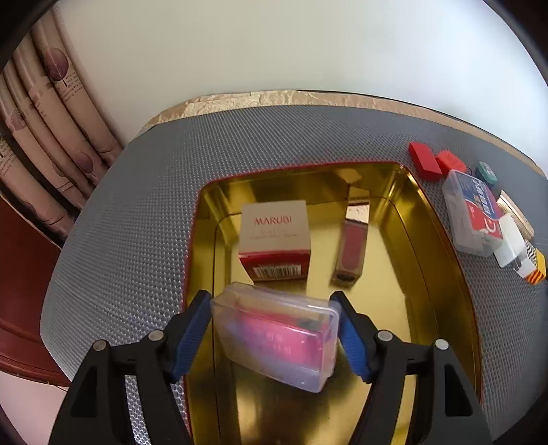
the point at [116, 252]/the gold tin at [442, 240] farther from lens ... the point at [116, 252]
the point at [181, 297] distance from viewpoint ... 16.7 cm
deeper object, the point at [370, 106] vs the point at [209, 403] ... the point at [370, 106]
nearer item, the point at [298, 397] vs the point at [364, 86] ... the point at [298, 397]
